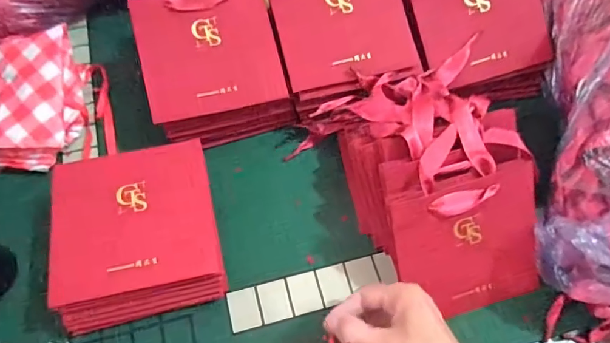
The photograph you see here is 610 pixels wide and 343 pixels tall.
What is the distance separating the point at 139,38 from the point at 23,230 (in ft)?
0.772

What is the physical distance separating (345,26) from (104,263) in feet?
1.101

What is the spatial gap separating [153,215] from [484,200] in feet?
1.003

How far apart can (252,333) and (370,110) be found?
25.4 centimetres

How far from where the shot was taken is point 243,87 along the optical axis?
0.492 metres

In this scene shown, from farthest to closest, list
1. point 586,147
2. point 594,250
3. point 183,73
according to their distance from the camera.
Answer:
1. point 183,73
2. point 586,147
3. point 594,250

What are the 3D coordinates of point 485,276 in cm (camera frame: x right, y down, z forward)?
(17.4, 10.2, 43.4)

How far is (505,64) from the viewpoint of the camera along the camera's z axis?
51.0 cm

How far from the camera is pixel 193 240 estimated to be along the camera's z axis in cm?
42.6

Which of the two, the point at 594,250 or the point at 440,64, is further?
the point at 440,64

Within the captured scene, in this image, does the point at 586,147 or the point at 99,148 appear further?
the point at 99,148

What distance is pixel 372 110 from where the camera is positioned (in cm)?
47.2

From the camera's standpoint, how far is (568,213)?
0.423 metres

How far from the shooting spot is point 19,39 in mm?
526

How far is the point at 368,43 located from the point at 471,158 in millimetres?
171

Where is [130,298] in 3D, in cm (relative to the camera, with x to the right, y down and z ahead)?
(-15.3, 11.2, 39.8)

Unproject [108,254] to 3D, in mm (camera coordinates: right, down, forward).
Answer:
(-173, 73, 401)

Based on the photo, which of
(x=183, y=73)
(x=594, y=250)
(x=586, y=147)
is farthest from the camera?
(x=183, y=73)

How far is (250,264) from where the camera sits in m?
0.469

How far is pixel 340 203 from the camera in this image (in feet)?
1.641

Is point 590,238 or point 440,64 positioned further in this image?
point 440,64

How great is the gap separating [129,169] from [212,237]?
0.337ft

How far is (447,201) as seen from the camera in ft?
1.343
